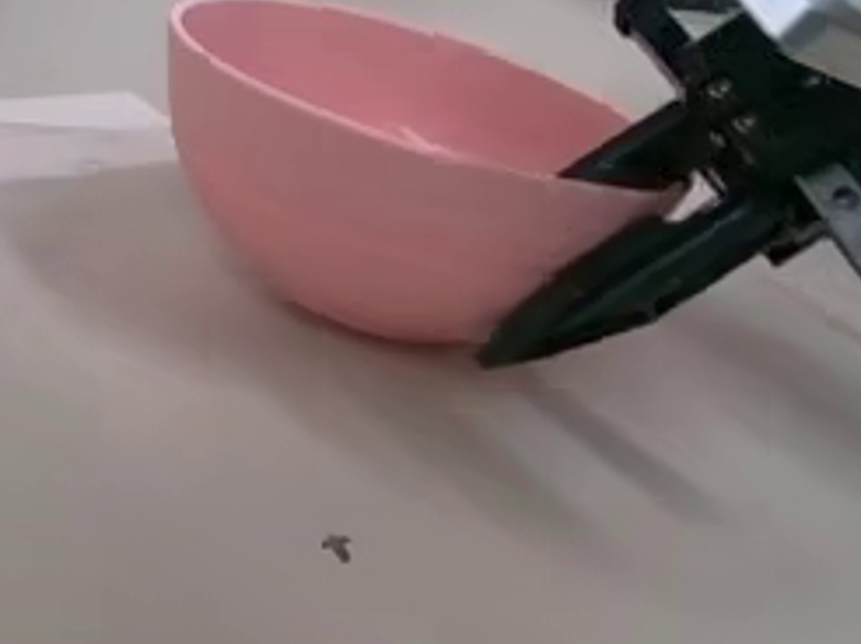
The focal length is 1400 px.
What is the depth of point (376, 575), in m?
0.271
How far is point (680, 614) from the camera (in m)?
0.278
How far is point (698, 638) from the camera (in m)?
0.272
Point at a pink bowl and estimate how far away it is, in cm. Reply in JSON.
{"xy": [372, 155], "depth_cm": 31.5}
